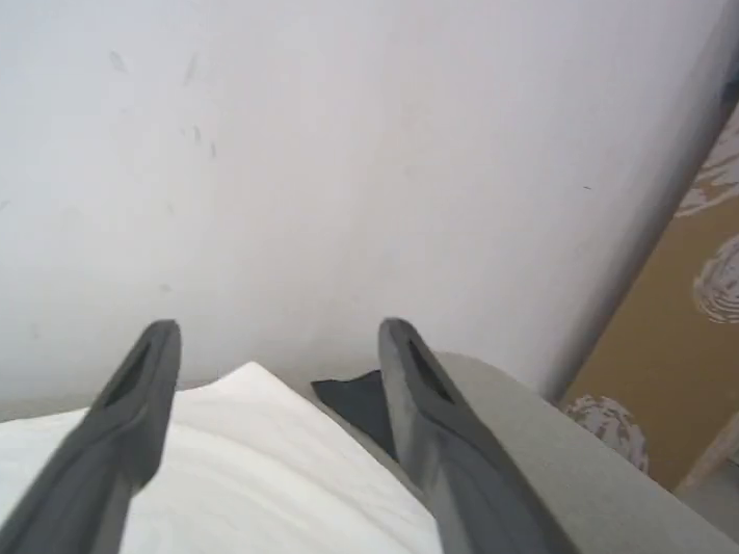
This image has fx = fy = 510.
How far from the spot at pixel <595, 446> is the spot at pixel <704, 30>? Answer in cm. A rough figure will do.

72

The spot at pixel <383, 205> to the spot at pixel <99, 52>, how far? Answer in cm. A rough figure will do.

36

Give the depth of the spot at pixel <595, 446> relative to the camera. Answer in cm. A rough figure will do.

54

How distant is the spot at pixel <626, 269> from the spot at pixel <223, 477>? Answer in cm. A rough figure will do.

104

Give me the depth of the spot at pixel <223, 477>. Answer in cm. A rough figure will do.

35

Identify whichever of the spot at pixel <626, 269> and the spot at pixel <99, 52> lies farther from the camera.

spot at pixel <626, 269>

